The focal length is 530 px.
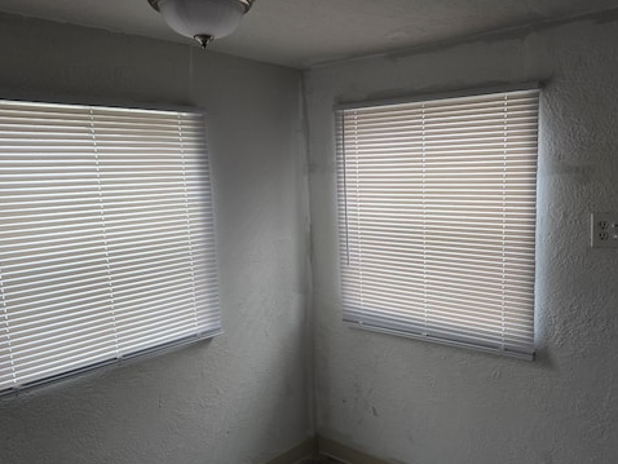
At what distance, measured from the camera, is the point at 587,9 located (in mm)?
1812

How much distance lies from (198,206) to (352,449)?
1533 mm

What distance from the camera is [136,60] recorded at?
2132 mm

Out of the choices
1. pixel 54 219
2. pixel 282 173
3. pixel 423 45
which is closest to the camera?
pixel 54 219

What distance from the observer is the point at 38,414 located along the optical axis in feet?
6.32

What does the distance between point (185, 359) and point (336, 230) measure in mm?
956

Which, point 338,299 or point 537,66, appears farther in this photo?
point 338,299

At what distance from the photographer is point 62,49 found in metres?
1.94

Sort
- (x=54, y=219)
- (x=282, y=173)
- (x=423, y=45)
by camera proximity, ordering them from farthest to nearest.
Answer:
(x=282, y=173), (x=423, y=45), (x=54, y=219)

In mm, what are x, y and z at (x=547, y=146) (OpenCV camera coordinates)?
(907, -324, 1982)

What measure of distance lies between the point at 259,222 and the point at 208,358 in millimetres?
681

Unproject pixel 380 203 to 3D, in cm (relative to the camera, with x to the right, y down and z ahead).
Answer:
(34, -13, 249)

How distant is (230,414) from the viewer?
2541 mm

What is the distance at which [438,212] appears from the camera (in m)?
2.30

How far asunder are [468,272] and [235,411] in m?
1.29

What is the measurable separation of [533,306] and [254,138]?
4.80 ft

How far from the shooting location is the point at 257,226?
2606mm

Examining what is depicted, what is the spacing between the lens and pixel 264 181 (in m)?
2.63

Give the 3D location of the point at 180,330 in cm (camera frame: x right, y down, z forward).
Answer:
(-55, 42, 231)

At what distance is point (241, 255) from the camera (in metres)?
2.54

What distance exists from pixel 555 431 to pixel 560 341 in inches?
14.7

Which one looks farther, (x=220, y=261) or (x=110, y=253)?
(x=220, y=261)
